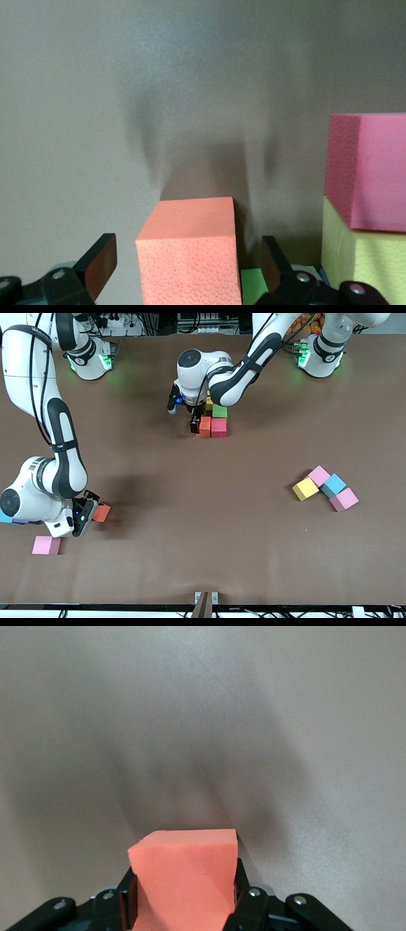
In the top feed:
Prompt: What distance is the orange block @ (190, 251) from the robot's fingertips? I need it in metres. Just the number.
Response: 0.027

